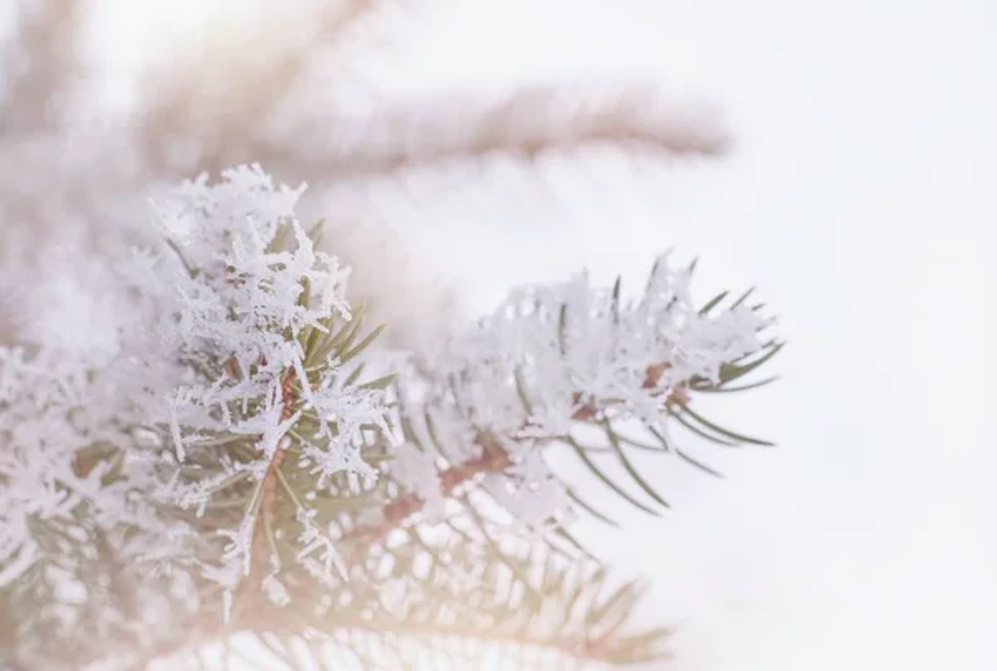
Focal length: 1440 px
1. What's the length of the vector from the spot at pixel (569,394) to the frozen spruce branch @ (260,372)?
6.0 centimeters
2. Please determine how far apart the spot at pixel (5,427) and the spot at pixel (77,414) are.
1.4 centimeters
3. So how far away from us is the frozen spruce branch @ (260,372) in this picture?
24.3 centimeters
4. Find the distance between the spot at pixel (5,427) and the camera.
27.9 centimeters
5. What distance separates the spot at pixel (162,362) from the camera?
26.2 centimeters
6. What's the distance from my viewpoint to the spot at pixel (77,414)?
28.5 centimeters
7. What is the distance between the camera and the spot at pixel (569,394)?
27.1 centimeters
